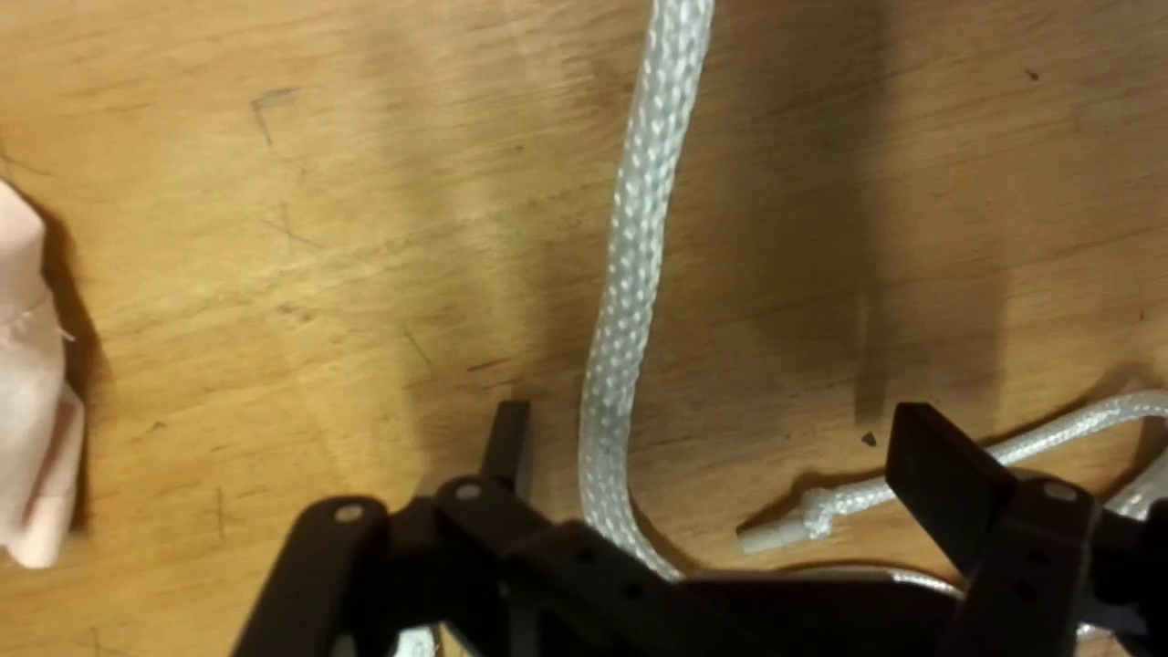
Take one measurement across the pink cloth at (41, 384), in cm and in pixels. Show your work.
Real size ≈ 9.3 cm
Opposite edges: (41, 222), (41, 567)
Size in the image = 567 - 222 = 345 px
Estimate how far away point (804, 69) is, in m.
0.15
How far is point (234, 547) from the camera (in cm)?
19.6
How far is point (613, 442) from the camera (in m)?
0.18
